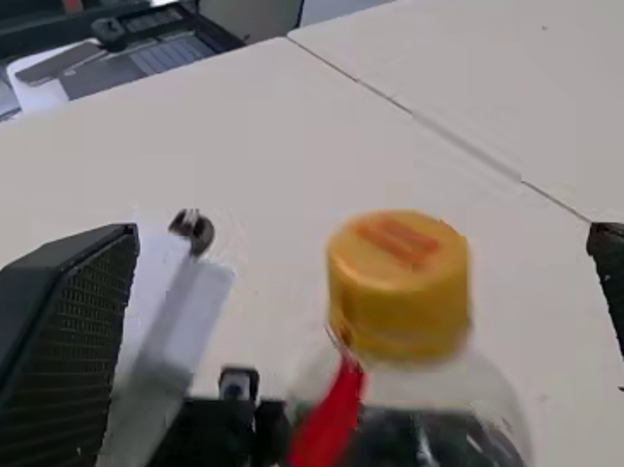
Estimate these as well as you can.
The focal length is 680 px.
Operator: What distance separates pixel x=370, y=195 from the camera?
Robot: 44.1 cm.
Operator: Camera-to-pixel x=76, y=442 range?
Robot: 7.8 cm.
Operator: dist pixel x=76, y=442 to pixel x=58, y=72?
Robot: 104.5 cm.
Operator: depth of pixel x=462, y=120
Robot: 50.5 cm.
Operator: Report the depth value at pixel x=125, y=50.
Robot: 104.7 cm.
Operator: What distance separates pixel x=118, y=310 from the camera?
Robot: 9.4 cm.
